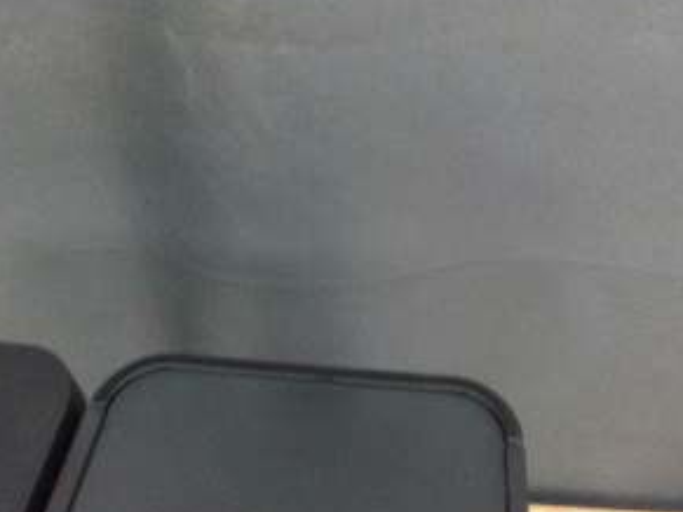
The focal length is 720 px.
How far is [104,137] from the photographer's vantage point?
335mm

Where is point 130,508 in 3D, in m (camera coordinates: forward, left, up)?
(0.182, 0.053, -0.063)

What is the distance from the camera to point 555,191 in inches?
13.75

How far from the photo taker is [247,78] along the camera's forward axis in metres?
0.301

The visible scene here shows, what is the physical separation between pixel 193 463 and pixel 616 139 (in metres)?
0.242

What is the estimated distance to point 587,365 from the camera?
0.425m

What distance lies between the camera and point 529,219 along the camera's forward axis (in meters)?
0.361

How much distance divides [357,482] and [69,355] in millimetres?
303

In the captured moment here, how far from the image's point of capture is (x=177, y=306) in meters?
0.399

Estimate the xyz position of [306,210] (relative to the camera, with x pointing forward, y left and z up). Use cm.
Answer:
(34.4, 1.7, 2.2)

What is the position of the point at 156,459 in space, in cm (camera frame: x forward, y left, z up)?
(19.0, 4.8, -5.3)

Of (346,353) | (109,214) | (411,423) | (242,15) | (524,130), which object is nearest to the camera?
(411,423)

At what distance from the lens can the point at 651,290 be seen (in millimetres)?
383

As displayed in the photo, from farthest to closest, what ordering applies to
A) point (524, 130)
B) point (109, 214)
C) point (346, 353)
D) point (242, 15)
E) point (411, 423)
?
point (346, 353), point (109, 214), point (524, 130), point (242, 15), point (411, 423)

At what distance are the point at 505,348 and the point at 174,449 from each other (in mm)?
268

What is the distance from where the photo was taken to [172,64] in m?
0.303

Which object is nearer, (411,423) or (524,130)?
(411,423)

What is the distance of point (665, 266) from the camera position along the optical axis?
0.372 m

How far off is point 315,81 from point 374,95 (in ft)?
0.084

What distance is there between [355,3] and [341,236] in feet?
0.379

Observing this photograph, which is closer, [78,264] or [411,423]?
[411,423]

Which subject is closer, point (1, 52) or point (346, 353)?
point (1, 52)

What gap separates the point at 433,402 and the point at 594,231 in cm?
20.1
